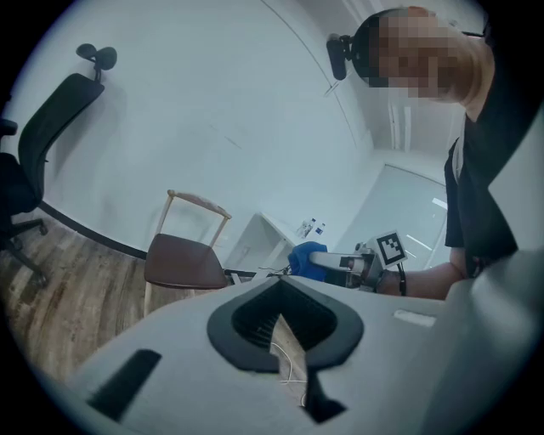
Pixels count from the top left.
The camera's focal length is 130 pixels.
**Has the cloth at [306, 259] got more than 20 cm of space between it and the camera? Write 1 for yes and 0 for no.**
1

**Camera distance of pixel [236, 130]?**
Around 71 cm.

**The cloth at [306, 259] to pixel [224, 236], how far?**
Around 92 cm.

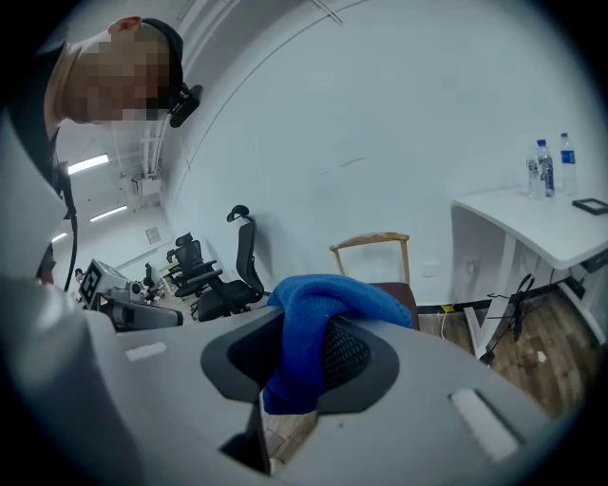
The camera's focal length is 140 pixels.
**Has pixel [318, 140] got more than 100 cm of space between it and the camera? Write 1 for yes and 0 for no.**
0

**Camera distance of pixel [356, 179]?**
Around 73 cm.

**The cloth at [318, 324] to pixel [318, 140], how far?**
Around 93 cm.

